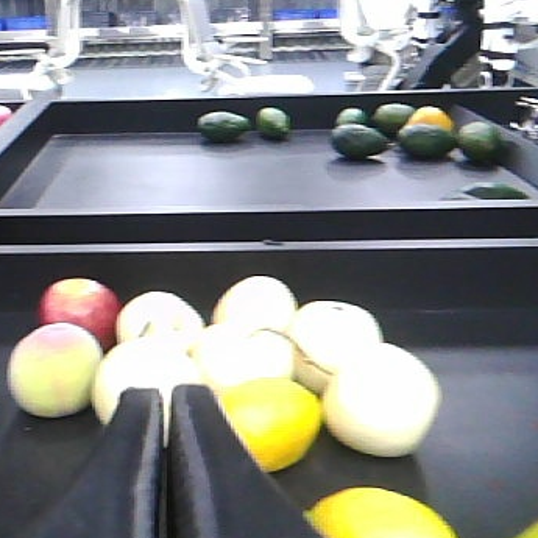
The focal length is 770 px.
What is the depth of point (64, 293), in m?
0.70
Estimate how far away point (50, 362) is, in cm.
61.0
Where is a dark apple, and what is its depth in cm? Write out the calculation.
Position in the image: (81, 301)
Opposite edges: (45, 292), (113, 321)
Size in pixels = sqrt((113 - 45)^2 + (321 - 292)^2) = 74 px
True size: about 6.8 cm
Distance = focal length * true size / size in pixels = 770 * 6.8 / 74 = 70.8 cm
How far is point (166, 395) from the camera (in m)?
0.54
